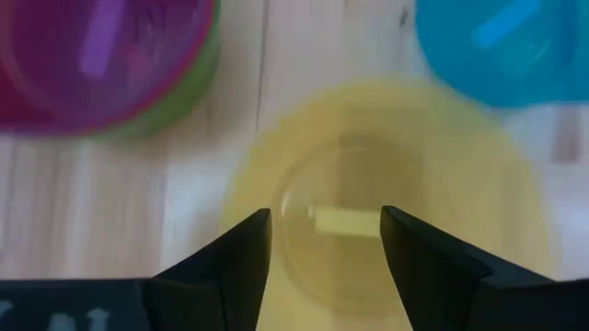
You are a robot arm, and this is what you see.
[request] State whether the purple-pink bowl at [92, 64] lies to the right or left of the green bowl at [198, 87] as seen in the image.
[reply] Left.
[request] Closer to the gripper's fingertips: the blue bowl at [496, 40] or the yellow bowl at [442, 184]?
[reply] The yellow bowl.
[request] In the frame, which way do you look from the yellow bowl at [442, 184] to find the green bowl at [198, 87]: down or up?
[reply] Up.
